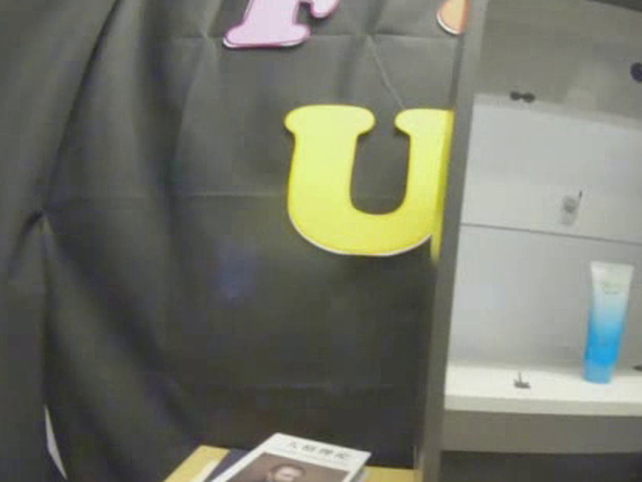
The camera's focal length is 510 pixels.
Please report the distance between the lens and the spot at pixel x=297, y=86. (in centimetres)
106.6 centimetres.
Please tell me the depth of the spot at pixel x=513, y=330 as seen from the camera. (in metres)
0.702 metres.
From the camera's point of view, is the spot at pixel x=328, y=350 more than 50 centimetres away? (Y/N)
Y.
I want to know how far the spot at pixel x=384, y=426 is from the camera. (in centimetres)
93.5 centimetres.
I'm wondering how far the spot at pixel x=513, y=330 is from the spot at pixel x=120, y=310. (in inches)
32.2 inches.
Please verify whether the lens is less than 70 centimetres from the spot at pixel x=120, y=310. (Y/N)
N.
